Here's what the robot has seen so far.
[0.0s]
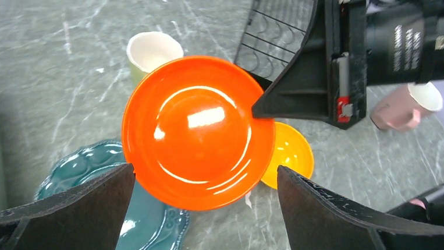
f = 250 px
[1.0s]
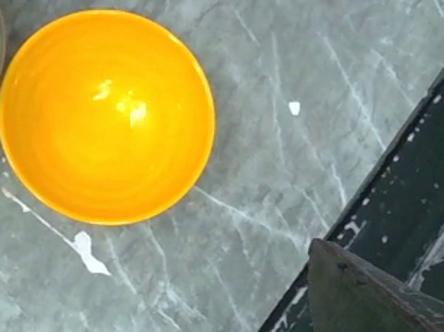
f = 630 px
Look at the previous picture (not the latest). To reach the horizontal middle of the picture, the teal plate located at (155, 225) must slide right.
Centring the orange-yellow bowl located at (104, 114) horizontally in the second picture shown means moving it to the right.
